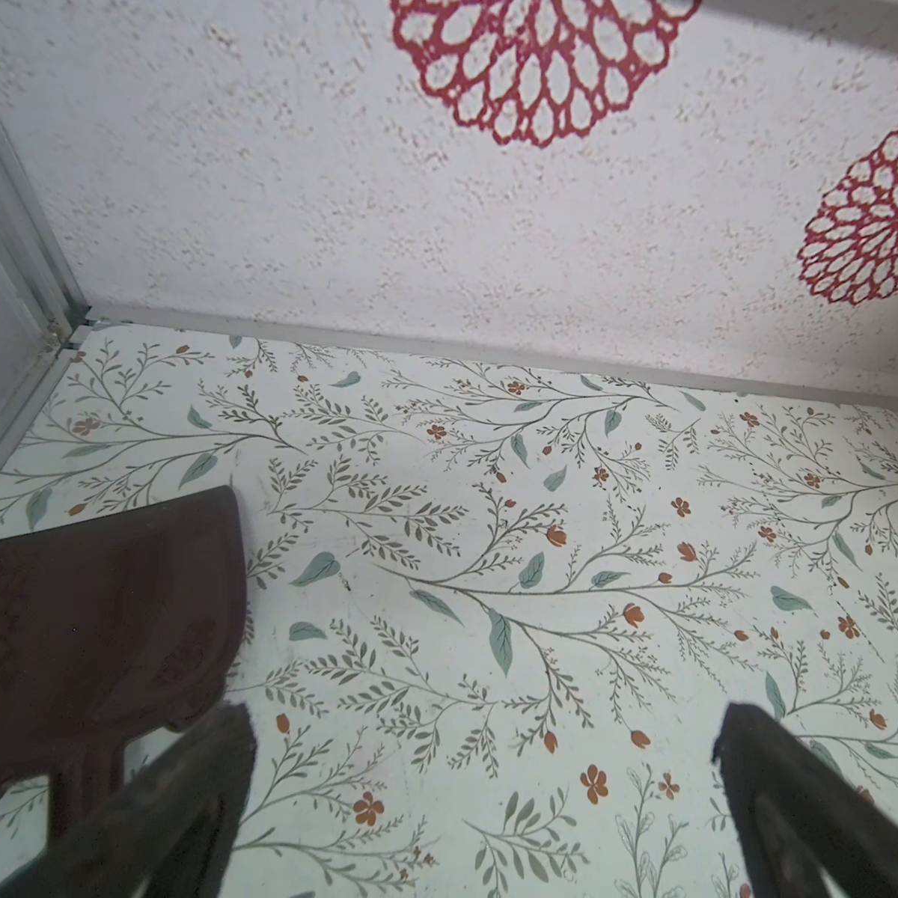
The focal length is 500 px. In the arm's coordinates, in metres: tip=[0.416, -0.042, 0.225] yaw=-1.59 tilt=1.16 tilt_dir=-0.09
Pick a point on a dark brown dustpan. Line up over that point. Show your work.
Dark brown dustpan: at (72, 631)
Spot straight below the gripper: (414, 836)
Offset right in the picture ≈ -0.202 m
Offset up in the picture ≈ 0.089 m
Picture right, in the arm's axes = (cos(yaw), sin(yaw)) = (cos(-1.59), sin(-1.59)) = (-0.019, -1.000)
Picture up, in the arm's axes = (-sin(yaw), cos(yaw)) = (1.000, -0.019)
Move = offset right × picture right + offset up × picture up = -0.202 × (-0.019, -1.000) + 0.089 × (1.000, -0.019) = (0.093, 0.200) m
Goal = tip + move = (0.416, -0.042) + (0.093, 0.200) = (0.509, 0.158) m
Length of the move = √(0.093² + 0.200²) = 0.221 m
Lined up already (within 0.02 m)? 0.221 ≥ 0.02, so no
